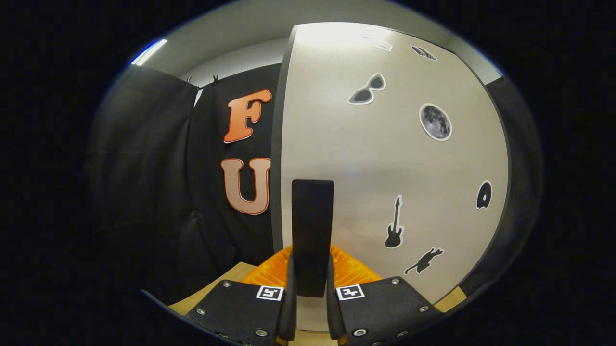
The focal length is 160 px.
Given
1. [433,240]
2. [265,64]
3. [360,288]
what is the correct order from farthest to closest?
1. [265,64]
2. [433,240]
3. [360,288]

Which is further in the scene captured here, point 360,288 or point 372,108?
point 372,108

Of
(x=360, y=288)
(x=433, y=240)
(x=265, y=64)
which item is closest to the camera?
(x=360, y=288)

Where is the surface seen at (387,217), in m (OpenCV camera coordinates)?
(0.091, 0.054, 0.158)

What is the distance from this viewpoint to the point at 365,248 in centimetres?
16.4

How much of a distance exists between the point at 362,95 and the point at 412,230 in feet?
0.665

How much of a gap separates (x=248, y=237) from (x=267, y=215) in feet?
0.685

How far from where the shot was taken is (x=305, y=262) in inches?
4.38

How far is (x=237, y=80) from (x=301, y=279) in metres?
1.057

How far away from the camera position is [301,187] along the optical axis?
10.9 centimetres

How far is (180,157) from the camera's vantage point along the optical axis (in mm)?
660

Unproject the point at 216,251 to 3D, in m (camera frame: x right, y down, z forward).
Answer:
(-0.588, 0.535, 0.743)

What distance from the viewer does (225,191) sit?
0.714m

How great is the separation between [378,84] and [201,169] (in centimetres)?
88.3

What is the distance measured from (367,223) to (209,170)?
0.819 m

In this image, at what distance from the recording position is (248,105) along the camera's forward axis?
68.1cm

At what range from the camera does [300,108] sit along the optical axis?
17.7 cm

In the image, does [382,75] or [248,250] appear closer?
[382,75]

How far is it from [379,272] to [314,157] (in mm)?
198

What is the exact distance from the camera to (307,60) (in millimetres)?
173

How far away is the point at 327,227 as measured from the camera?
0.360 feet

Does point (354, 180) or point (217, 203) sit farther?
point (217, 203)

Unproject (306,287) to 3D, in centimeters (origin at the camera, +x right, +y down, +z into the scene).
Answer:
(-0.3, 11.9, 11.1)
